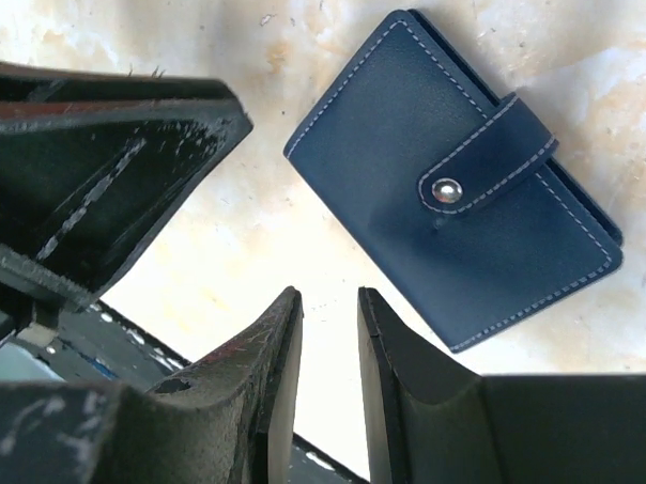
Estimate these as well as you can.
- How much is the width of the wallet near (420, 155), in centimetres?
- 10.3 centimetres
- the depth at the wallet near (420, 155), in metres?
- 0.153 metres
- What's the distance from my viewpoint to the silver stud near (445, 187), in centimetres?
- 14.9 centimetres
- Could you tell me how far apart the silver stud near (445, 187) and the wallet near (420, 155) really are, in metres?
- 0.014 metres
